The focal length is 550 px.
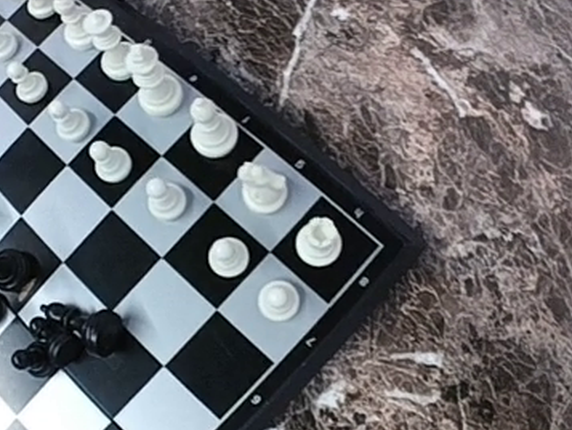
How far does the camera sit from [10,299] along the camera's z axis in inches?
8.63

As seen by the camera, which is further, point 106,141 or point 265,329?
point 106,141

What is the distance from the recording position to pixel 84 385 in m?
0.210

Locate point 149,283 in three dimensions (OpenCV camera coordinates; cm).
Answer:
(-5.6, 2.8, 22.0)

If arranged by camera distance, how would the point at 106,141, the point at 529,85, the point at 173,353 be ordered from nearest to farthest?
the point at 173,353 → the point at 106,141 → the point at 529,85

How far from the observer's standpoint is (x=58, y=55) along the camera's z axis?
0.813 ft

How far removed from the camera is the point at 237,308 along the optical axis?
0.711 ft

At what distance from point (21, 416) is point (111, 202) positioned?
102 millimetres

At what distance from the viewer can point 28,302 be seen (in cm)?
21.9

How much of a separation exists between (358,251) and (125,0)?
0.182m

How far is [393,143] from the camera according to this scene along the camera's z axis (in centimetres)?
25.0

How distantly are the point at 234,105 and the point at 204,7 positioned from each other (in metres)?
0.071

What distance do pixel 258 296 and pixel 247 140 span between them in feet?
0.218

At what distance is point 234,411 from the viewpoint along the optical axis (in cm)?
20.7

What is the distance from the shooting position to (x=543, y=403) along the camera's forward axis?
0.220 meters

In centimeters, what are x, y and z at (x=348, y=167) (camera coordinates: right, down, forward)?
(2.8, -2.1, 24.7)

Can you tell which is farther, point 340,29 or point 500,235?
point 340,29

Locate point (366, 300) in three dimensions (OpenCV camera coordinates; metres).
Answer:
(0.032, 0.034, 0.217)

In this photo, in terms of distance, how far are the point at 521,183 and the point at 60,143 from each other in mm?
215

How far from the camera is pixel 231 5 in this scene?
0.886ft

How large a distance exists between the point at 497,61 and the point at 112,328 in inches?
8.68

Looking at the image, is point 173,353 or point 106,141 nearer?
point 173,353

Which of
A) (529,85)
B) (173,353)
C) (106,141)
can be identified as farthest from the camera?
(529,85)
